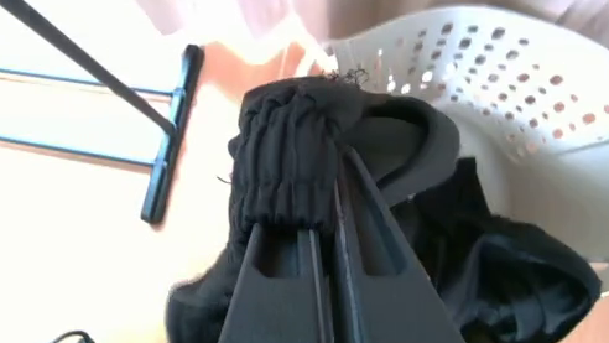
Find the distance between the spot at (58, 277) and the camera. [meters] 0.718 m.
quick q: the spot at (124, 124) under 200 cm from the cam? yes
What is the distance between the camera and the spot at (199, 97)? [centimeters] Roughly 86.8 cm from the viewpoint.
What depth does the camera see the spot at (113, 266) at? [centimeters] Maybe 72.8 cm.
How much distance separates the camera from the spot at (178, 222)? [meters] I'd say 0.759 m.
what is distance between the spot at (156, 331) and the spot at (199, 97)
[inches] Around 18.9 in.
